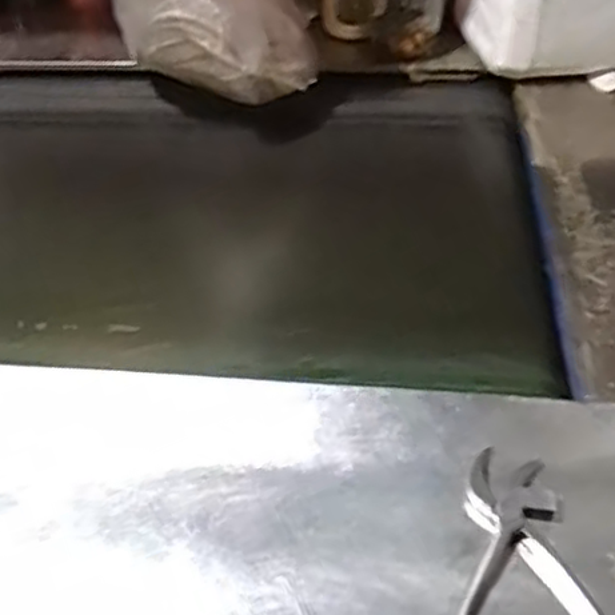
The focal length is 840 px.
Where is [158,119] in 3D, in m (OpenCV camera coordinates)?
(-0.177, -0.223, 0.971)

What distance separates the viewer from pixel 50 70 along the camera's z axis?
3.359ft

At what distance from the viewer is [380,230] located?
0.87 meters

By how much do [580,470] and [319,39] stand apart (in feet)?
2.34

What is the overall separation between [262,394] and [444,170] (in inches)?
14.57

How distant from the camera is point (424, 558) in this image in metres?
0.57

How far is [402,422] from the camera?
636mm

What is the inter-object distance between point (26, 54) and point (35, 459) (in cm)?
62.1

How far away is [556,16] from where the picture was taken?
0.92 meters

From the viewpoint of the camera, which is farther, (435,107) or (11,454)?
(435,107)

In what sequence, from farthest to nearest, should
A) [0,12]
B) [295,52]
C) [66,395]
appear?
1. [0,12]
2. [295,52]
3. [66,395]

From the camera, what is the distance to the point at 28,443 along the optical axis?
0.62m

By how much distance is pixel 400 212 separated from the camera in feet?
2.87

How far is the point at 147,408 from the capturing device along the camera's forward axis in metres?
0.64

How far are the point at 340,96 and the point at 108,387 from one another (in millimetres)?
479

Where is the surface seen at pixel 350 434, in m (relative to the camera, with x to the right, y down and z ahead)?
(0.030, 0.093, 0.628)

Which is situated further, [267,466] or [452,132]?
[452,132]

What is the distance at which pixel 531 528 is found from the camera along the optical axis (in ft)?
1.88

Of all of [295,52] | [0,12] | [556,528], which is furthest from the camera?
[0,12]

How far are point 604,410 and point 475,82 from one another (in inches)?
19.88

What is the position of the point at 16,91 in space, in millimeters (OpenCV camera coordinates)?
(-364, -271, 1014)

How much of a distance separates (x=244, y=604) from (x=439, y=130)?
59.0 cm
